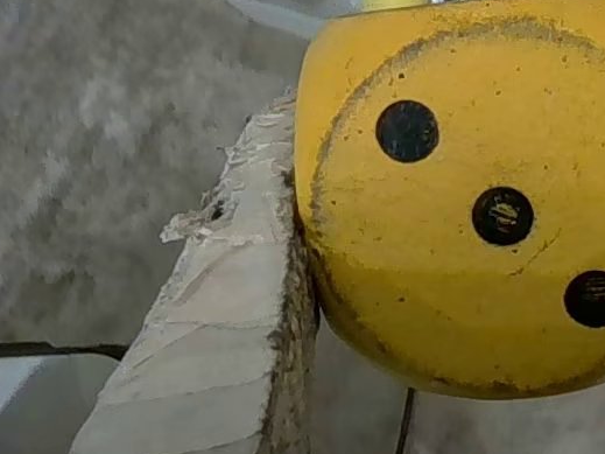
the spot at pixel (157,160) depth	0.73 meters.
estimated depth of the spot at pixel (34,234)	0.75 meters.
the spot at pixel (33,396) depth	0.45 meters.
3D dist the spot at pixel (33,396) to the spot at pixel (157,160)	0.32 meters.
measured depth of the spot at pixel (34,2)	0.79 meters.
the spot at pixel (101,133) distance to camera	0.75 meters.
